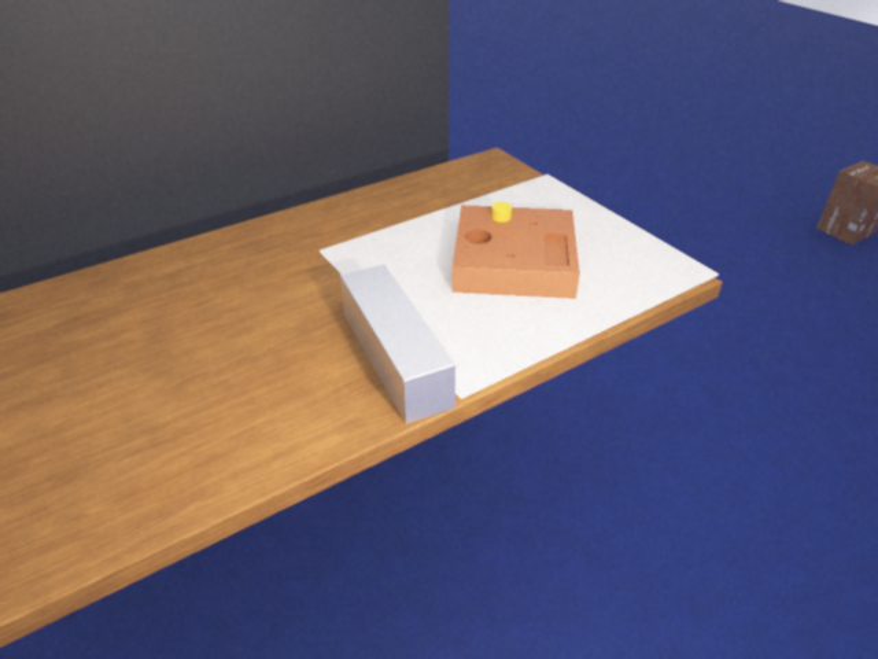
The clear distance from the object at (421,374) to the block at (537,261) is 3.5 in.
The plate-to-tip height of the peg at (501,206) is 0.7 in.
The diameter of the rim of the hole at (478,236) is 1.5 in.
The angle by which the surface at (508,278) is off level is 90 degrees.
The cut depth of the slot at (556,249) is 0.4 in.
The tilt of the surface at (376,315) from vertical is 90 degrees.
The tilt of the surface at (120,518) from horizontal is 0 degrees.
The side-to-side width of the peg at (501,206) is 1.1 in.
